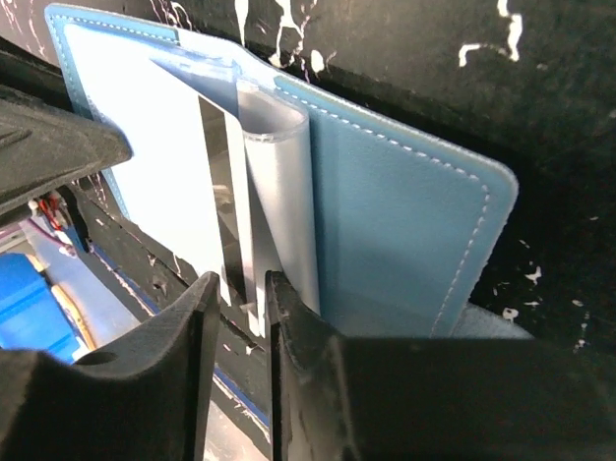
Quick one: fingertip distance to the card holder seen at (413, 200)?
The card holder seen at (413, 200) sits 7.4 centimeters from the gripper's fingertips.
